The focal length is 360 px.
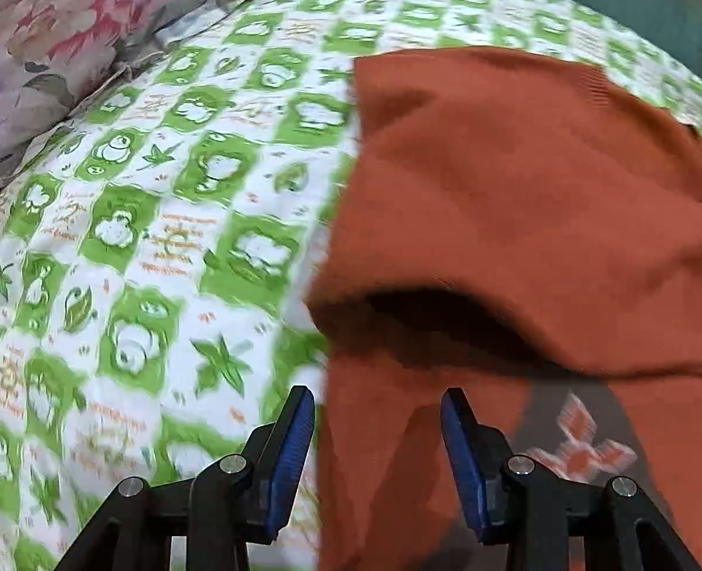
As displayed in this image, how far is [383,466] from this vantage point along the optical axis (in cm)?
11.7

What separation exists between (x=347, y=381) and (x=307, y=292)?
4.0cm

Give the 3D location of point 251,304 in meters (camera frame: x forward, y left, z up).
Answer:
(0.143, 0.041, -0.007)

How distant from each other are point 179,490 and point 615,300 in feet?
0.62

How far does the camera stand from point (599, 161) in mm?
172

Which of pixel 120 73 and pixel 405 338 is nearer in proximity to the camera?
pixel 405 338

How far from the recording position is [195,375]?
5.04 inches

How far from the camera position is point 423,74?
0.629 ft

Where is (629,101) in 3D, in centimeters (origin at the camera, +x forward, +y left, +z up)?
(20.0, -22.7, 15.9)

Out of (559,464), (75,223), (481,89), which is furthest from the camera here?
(481,89)

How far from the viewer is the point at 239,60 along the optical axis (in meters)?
0.21

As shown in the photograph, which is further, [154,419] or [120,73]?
[120,73]

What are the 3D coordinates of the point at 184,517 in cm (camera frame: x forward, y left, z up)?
(6.3, 3.9, -5.2)

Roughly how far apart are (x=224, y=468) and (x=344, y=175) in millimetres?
142

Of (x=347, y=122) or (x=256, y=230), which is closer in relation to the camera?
(x=256, y=230)

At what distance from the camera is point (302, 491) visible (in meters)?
0.11

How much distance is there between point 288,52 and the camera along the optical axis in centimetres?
21.1

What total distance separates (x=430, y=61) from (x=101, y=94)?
9.50 inches

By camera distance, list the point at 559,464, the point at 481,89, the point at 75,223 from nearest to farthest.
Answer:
the point at 559,464
the point at 75,223
the point at 481,89

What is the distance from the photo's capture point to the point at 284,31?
217 mm

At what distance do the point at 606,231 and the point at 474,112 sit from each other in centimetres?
9.8

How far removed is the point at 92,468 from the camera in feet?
0.32

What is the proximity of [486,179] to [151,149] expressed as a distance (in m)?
0.18
